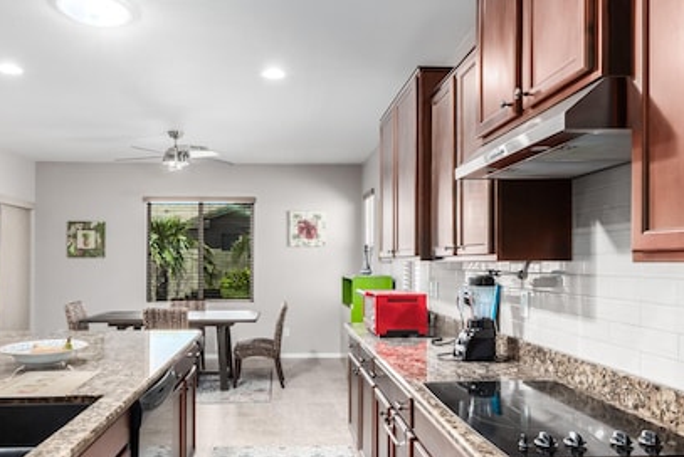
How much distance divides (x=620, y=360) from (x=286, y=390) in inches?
159

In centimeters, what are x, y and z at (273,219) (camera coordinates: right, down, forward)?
(-90, -11, 703)

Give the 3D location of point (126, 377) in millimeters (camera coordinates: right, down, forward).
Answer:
(-832, 575, 2034)

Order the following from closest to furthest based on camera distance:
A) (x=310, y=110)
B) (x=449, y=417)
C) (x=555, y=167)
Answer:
(x=449, y=417) → (x=555, y=167) → (x=310, y=110)

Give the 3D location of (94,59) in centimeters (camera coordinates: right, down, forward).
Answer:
(-152, -103, 336)

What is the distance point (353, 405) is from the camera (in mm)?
3610

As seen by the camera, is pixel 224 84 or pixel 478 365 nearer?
pixel 478 365

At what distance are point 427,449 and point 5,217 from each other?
6128 mm

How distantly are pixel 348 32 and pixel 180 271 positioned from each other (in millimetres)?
4769

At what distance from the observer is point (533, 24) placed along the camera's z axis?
5.40 feet

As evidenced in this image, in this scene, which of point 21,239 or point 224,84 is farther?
point 21,239

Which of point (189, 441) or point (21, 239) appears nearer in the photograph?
point (189, 441)

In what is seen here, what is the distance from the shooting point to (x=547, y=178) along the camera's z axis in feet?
7.12

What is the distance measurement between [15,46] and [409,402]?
294cm

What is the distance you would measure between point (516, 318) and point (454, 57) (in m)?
1.66

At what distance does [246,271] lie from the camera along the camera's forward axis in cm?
705

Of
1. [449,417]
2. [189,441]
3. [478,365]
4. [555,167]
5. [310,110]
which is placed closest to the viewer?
[449,417]

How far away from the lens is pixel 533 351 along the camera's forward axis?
2365mm

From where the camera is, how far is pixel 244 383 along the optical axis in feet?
18.4

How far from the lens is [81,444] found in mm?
1301

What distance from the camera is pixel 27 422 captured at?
168 centimetres

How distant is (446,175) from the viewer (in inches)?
108

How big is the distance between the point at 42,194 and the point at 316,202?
3.51 metres
